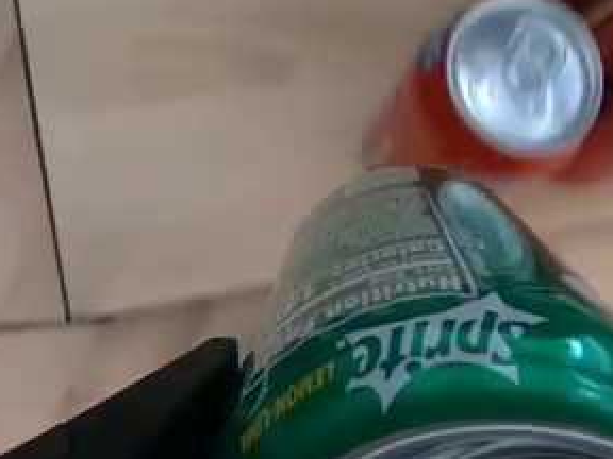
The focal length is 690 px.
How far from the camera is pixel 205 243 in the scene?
32.3 cm

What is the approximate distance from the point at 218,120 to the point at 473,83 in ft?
0.49

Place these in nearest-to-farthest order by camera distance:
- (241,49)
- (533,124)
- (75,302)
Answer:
(533,124) < (75,302) < (241,49)

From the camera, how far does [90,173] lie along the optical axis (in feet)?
1.06

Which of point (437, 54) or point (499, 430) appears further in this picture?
point (437, 54)

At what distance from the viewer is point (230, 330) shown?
14.19 inches

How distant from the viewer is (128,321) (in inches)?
14.02

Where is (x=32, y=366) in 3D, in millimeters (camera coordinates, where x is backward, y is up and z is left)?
(-349, -67, 130)

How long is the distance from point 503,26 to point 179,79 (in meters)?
0.17

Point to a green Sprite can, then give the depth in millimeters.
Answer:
(471,419), 63 millimeters

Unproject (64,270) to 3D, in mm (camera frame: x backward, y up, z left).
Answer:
(-312, -18, 103)

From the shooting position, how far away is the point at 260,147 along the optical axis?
0.33 meters

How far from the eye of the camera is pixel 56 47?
0.33m

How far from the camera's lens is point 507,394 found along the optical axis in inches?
2.52

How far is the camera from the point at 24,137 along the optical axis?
0.36 m

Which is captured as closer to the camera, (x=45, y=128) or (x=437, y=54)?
(x=437, y=54)

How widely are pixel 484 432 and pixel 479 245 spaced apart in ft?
0.11

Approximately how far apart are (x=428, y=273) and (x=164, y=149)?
0.26 meters
